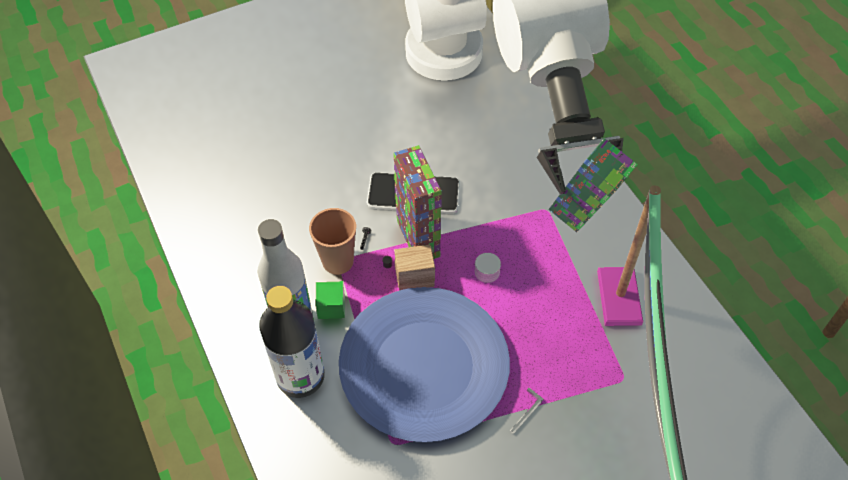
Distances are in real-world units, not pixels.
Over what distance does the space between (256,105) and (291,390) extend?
1.783 feet

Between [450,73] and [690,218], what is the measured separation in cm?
101.3

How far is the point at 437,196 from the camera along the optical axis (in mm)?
1251

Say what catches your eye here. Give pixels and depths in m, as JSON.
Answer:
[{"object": "hex key", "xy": [528, 411], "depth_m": 1.236}, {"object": "box", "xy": [417, 200], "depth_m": 1.241}]

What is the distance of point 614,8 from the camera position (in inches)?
108.60

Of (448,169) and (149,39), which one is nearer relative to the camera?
(448,169)

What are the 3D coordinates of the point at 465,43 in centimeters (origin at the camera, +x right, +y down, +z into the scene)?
(7.1, -33.6, 157.7)

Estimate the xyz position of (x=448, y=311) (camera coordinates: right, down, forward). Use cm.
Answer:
(3.5, 10.2, 131.6)

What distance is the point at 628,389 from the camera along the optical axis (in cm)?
126.0

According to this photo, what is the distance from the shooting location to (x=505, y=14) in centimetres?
111.0

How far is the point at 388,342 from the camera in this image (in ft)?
4.25

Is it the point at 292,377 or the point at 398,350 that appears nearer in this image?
the point at 292,377

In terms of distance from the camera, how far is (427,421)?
122.4cm

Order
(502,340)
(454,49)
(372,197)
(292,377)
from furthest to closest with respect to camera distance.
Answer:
(454,49) > (372,197) > (502,340) > (292,377)

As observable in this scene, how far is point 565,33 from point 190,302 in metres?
0.66

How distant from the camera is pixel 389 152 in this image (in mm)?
1495

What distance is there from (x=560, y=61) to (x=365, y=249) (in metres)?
0.46

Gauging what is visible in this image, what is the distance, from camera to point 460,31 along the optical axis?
1.52m
